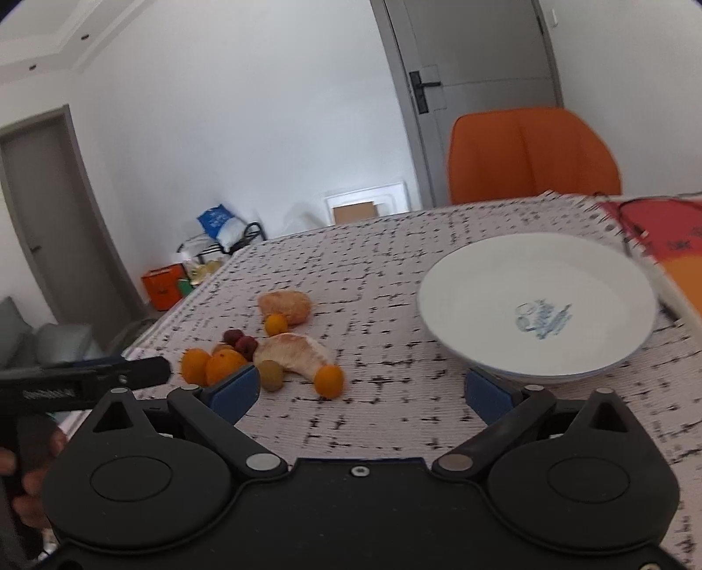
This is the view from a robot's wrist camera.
Question: Not the length, the width: how wide is the small kumquat @ column 329, row 380 (millimetres)? Number only.
Answer: 24

Question: How far does the white bowl @ column 474, row 281 lie from the point of view of this shot (millimetres)? Number only.
Answer: 301

